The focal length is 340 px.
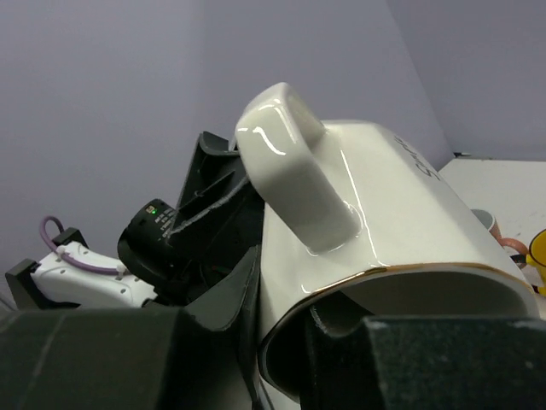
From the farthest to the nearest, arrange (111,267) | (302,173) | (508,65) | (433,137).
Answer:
1. (433,137)
2. (508,65)
3. (111,267)
4. (302,173)

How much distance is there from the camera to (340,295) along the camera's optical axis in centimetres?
8.7

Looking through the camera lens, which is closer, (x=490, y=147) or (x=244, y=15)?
(x=244, y=15)

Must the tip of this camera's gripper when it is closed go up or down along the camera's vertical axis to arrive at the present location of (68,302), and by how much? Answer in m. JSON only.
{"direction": "down", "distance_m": 0.096}

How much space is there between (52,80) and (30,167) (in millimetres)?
165

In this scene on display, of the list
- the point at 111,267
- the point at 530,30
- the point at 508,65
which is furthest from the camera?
the point at 508,65

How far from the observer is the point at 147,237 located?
0.941ft

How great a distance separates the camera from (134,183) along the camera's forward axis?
679 millimetres

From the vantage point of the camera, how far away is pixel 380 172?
0.348 feet

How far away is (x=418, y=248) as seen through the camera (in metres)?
0.08

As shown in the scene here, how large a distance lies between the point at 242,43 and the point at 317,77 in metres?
0.18

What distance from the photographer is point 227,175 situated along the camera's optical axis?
17.9 centimetres

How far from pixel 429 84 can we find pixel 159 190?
70.0cm

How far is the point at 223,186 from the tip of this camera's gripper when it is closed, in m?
0.05

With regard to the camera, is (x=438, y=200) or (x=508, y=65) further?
(x=508, y=65)

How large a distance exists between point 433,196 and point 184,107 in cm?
66.6

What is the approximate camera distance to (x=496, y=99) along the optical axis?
2.326 feet

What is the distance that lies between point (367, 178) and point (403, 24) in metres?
0.85

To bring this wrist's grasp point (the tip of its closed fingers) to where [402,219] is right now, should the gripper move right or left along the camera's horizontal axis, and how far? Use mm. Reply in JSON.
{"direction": "right", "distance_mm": 35}

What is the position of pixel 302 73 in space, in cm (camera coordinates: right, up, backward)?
(5.1, 30.6, -75.2)

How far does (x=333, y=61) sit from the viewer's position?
0.77 meters

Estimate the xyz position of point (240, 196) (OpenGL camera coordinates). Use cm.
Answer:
(-1.9, 0.6, -15.9)

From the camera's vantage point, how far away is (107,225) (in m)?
0.68

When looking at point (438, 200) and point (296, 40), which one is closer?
point (438, 200)

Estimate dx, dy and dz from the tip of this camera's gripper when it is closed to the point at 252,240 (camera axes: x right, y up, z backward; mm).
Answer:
(-16, -1, -65)

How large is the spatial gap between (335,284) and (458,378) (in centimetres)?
5.5

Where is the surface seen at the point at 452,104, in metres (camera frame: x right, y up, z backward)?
(0.424, 0.259, -0.816)
